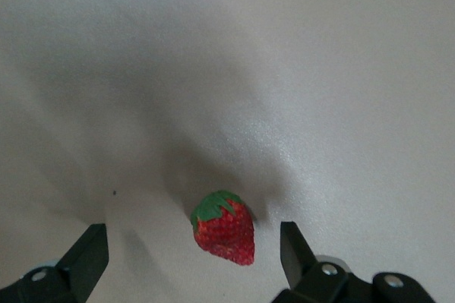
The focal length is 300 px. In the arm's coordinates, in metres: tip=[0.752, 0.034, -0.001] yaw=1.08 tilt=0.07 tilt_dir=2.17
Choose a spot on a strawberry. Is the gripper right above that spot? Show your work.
Strawberry: at (221, 220)
Spot straight below the gripper: (194, 231)
Gap right in the picture ≈ 0.014 m
Gap up in the picture ≈ 0.013 m
Picture right, in the arm's axes = (cos(yaw), sin(yaw)) = (cos(1.08), sin(1.08)) = (0.471, 0.882)
Picture up, in the arm's axes = (-sin(yaw), cos(yaw)) = (-0.882, 0.471)
Move = gap right · picture right + gap up · picture up = 0.014 · (0.471, 0.882) + 0.013 · (-0.882, 0.471) = (-0.005, 0.018) m
New position = tip + move = (0.752, 0.034) + (-0.005, 0.018) = (0.747, 0.052) m
Distance to move = √((-0.005)² + 0.018²) = 0.019 m
Lined up (within 0.02 m)? 0.019 < 0.02, so yes
